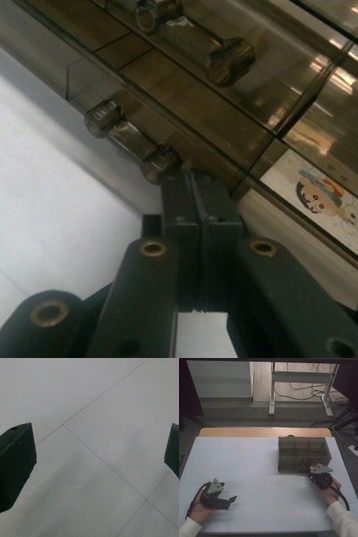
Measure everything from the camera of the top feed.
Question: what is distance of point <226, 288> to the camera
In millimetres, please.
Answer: 75 millimetres

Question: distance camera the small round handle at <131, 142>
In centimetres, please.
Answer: 9.9 centimetres

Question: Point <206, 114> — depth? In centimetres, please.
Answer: 10.1 centimetres

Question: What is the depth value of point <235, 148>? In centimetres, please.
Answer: 9.0 centimetres

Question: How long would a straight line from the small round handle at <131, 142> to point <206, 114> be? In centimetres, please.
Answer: 2.5 centimetres

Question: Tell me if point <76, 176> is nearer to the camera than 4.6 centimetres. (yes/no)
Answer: no

